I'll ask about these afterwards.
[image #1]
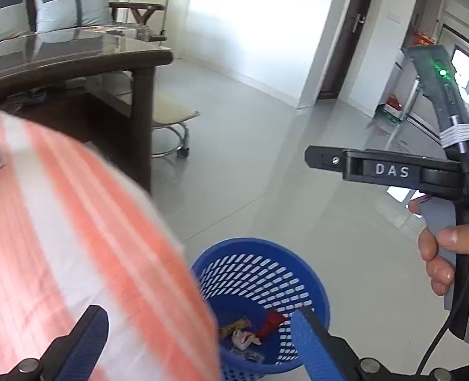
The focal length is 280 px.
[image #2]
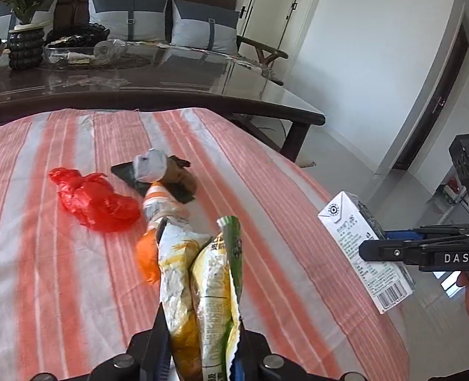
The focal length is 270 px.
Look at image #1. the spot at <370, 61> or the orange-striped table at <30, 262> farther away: spot at <370, 61>
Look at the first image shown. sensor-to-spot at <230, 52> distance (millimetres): 2331
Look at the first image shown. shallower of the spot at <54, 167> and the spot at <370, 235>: spot at <54, 167>
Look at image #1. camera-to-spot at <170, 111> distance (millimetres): 970
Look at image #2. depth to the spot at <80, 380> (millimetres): 55
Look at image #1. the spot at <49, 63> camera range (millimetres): 417
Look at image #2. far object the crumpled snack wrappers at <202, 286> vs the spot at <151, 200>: spot at <151, 200>
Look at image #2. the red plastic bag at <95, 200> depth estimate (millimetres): 208
